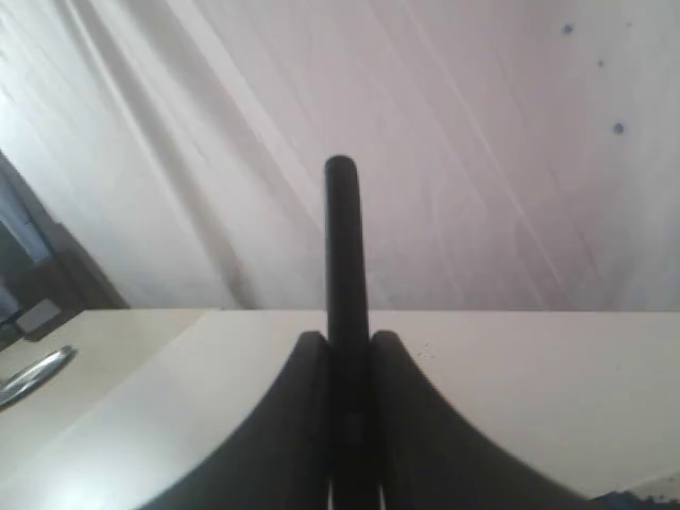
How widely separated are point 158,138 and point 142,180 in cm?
22.5

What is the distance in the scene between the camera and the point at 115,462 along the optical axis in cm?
75.8

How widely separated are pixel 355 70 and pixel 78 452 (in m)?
0.748

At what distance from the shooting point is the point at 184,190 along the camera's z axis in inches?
46.25

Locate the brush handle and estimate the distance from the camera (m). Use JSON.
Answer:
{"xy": [342, 244], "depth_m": 0.118}

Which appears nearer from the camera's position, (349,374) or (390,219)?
(349,374)

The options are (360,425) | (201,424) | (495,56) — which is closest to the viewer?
(360,425)

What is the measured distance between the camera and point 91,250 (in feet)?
6.573

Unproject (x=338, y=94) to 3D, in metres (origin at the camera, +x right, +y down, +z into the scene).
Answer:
(-0.001, -0.181, 0.687)

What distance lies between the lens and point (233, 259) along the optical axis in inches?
47.69

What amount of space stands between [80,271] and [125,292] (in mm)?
450

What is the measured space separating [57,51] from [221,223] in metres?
0.552

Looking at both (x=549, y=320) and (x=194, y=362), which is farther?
(x=194, y=362)

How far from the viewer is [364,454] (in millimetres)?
100

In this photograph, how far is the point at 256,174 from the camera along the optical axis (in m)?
0.933

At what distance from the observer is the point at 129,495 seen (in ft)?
2.153

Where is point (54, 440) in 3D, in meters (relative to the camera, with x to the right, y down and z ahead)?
(-0.519, 0.380, 0.965)

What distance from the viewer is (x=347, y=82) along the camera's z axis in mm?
665
